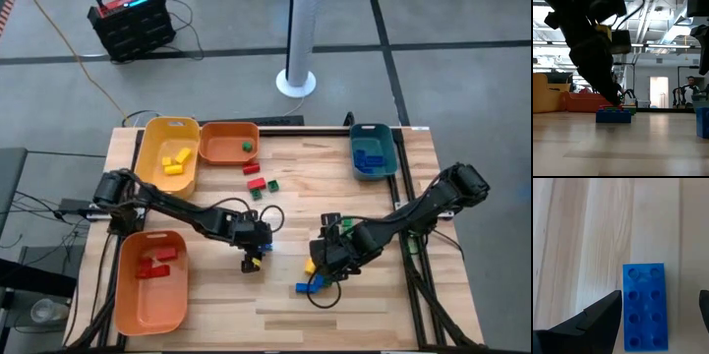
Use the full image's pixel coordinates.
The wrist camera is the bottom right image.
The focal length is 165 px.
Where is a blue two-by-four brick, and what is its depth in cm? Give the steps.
Position in the image: (644, 308)
Edge pixels: (643, 263), (646, 350)
Span in the image = √((646 - 643)² + (350 - 263)²) = 87 px
True span ≈ 6.3 cm
Distance = focal length × true span / span in the image = 165 × 6.3 / 87 = 11.9 cm
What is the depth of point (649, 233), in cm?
15.0
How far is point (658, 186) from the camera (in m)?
0.158
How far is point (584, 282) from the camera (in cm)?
14.1
